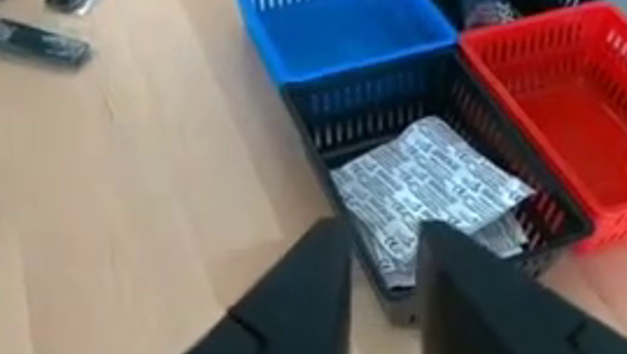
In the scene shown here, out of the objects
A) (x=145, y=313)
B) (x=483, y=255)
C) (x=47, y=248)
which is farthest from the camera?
(x=47, y=248)

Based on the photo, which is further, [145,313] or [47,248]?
[47,248]

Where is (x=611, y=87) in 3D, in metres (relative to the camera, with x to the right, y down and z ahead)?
(0.195, -0.059, 0.489)

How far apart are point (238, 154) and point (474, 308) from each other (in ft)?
1.297

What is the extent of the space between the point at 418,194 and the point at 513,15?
0.649 feet

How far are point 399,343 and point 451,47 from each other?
18.1cm

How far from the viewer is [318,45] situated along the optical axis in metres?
0.540

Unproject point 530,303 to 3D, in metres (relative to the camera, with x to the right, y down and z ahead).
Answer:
(0.022, 0.013, 0.079)

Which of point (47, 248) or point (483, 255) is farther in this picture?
point (47, 248)

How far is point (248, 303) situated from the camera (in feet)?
0.256

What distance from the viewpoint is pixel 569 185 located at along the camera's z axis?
0.379 metres

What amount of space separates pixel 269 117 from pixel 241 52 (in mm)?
71

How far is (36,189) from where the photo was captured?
0.450 metres

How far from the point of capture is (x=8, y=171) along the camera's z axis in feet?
1.508

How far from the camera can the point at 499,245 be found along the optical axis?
39.0 cm

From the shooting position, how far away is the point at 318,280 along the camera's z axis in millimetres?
84

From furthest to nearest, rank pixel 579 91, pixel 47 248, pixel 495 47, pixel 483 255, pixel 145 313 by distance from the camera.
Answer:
pixel 579 91, pixel 495 47, pixel 47 248, pixel 145 313, pixel 483 255

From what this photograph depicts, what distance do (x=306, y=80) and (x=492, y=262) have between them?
34.9 cm

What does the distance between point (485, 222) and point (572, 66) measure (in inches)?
6.82

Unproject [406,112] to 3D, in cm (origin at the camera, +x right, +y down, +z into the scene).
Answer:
(5.9, -4.1, 47.7)

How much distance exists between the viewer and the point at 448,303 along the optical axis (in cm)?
8.8

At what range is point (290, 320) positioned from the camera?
0.243 feet

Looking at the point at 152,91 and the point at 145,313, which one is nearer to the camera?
the point at 145,313
